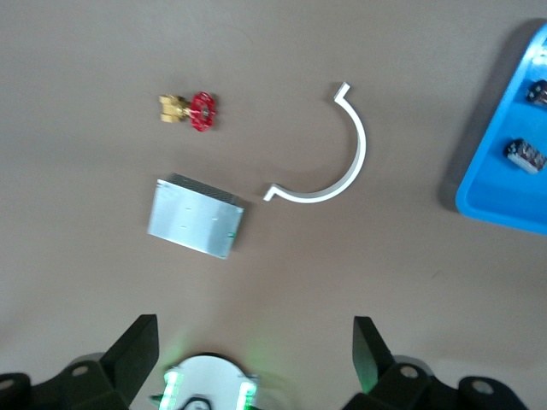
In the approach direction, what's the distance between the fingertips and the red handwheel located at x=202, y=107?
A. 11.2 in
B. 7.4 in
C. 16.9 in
A
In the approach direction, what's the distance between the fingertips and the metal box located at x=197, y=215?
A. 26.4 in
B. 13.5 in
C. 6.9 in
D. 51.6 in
B
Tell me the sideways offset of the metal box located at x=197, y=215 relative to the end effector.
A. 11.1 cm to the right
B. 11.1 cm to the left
B
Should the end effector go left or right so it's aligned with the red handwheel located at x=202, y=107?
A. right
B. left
B
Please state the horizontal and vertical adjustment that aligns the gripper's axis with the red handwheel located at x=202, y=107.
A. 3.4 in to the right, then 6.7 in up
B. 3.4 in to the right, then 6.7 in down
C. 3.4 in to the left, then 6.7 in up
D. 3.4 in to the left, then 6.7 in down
C
